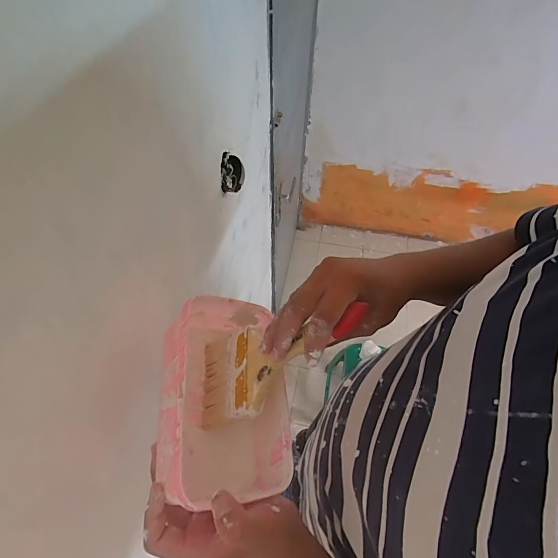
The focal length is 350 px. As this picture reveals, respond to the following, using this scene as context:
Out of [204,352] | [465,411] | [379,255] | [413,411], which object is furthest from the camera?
[379,255]

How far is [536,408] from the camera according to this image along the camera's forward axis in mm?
181

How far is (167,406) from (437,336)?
0.805 feet

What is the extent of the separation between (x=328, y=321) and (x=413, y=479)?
0.396 feet

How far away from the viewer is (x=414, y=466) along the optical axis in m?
0.240

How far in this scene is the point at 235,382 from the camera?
0.350m

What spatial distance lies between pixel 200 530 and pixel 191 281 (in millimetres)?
349

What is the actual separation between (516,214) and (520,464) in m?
2.547

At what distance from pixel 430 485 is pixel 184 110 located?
496 mm

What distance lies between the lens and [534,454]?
0.569 feet

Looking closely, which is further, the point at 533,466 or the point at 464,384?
the point at 464,384

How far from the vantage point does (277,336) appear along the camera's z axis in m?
0.314

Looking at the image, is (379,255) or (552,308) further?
(379,255)

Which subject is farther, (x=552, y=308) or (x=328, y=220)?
(x=328, y=220)

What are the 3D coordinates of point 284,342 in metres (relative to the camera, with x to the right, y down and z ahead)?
(0.005, 0.056, 0.311)

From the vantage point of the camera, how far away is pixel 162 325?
499 mm

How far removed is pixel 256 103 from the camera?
29.33 inches

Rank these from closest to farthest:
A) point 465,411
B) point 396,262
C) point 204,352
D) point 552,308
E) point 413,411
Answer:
point 552,308, point 465,411, point 413,411, point 396,262, point 204,352

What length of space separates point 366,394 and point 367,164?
1.984 meters

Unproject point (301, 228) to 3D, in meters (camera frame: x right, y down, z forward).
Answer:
(0.157, -0.360, 2.504)

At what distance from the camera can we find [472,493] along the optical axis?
7.55 inches

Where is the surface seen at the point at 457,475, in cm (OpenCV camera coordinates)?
(10.4, 11.5, 20.6)

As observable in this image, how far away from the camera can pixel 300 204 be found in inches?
95.79
